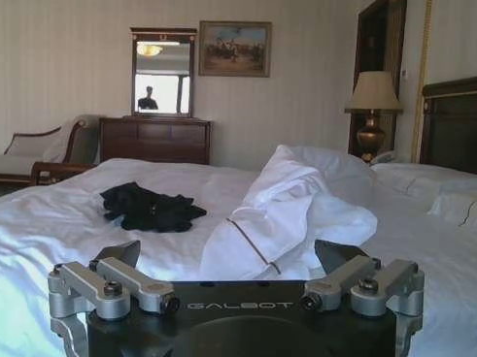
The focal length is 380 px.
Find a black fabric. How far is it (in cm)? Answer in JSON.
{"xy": [149, 210], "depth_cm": 115.5}
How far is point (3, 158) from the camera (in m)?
4.024
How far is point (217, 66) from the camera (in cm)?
424.5
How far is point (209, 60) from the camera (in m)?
4.241
